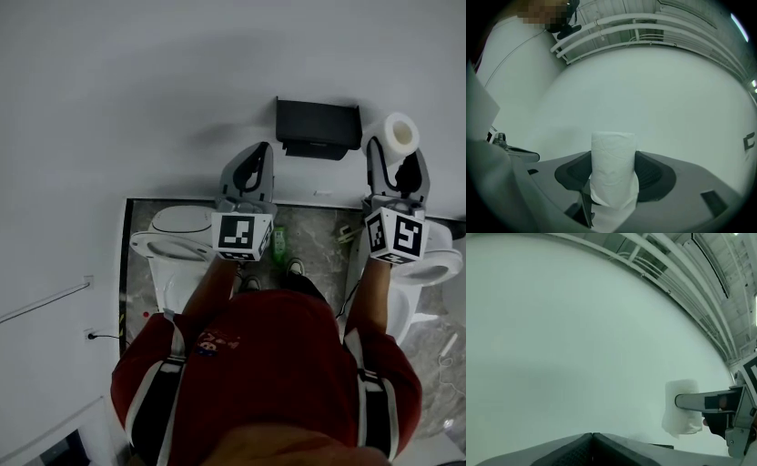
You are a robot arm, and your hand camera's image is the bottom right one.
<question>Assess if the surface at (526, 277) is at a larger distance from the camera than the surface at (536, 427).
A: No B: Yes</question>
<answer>B: Yes</answer>
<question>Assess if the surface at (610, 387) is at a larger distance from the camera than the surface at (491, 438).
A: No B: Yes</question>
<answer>B: Yes</answer>
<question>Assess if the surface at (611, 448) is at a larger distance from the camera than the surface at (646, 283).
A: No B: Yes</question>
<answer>A: No</answer>
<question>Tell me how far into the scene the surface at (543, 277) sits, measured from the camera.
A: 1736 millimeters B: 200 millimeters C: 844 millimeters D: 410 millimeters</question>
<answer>D: 410 millimeters</answer>
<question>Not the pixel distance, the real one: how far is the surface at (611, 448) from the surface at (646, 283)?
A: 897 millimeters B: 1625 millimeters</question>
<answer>B: 1625 millimeters</answer>
